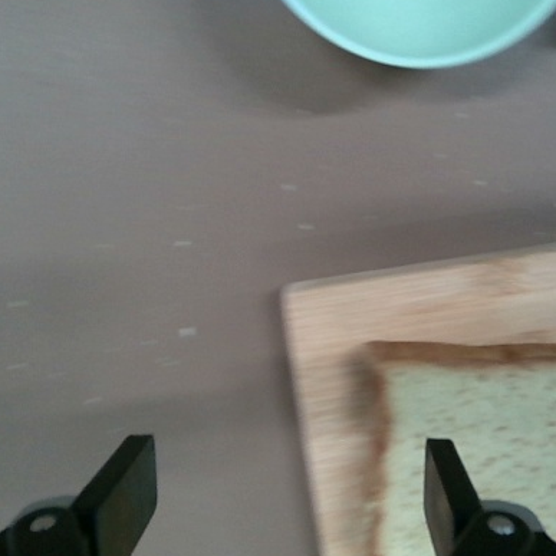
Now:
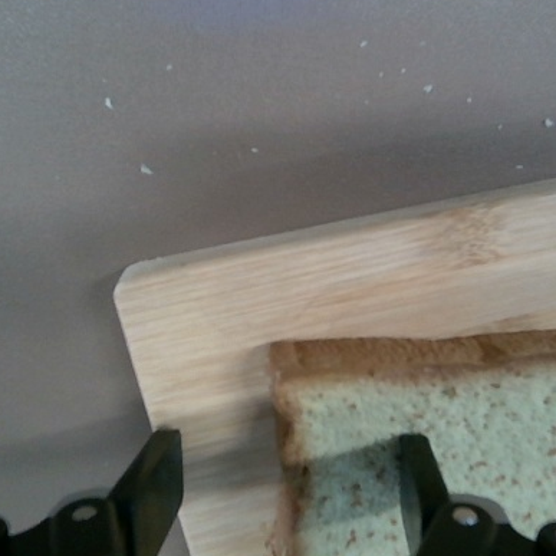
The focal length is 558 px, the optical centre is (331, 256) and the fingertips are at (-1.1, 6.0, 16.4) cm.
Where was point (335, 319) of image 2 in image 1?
[415, 324]
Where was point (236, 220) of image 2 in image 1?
[355, 259]
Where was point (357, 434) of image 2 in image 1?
[422, 400]
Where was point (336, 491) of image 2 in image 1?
[407, 436]
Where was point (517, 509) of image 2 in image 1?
[529, 462]
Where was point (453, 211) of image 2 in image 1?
[493, 260]
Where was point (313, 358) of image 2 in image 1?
[397, 350]
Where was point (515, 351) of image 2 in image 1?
[525, 353]
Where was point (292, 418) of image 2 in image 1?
[381, 386]
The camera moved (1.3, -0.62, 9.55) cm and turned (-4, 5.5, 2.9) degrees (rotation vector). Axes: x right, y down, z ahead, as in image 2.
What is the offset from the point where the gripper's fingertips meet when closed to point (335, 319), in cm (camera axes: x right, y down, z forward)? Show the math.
Match in image 1: (415, 324)
Lens distortion: small
Without the rotation = (415, 324) rotated by (4, -5.5, -2.9) degrees = (363, 281)
Shift in y = 281 - 319 = -38 px
Pixels from centre = 281 - 256 = 25 px
Depth = (focal length × move down - pixels from centre × move ahead) / shift = (558 × (-0.62) - 25 × 9.55) / (-38) = (-345.96 - 238.75) / (-38) = -584.71 / (-38) = 15.4 cm
Right of the camera = (x - centre x) × depth / focal length = (335 - 331) × 15.4 / 558 = 0.1 cm
Down from the camera = (y - centre y) × depth / focal length = (319 - 256) × 15.4 / 558 = 1.7 cm
From the fingertips = (right, down, depth) - fingertips = (0.1, 1.7, 15.4) - (-1.1, 6.0, 16.4) = (1.2, -4.3, -1.0) cm
Between the fingers? no
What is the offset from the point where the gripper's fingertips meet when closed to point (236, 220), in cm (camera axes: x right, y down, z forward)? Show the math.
Match in image 1: (355, 259)
Lens distortion: small
Without the rotation = (355, 259) rotated by (4, -5.5, -2.9) degrees = (301, 220)
Shift in x = 301 - 236 = 65 px
Pixels from centre = 301 - 331 = -30 px
Depth = (focal length × move right - pixels from centre × move ahead) / shift = (558 × 1.3 - (-30) × 9.55) / 65 = (725.4 - (-286.5)) / 65 = 1011.9 / 65 = 15.6 cm
Right of the camera = (x - centre x) × depth / focal length = (236 - 331) × 15.6 / 558 = -2.7 cm
Down from the camera = (y - centre y) × depth / focal length = (220 - 256) × 15.6 / 558 = -1.0 cm
From the fingertips = (right, down, depth) - fingertips = (-2.7, -1.0, 15.6) - (-1.1, 6.0, 16.4) = (-1.6, -7.0, -0.8) cm
Between the fingers? no
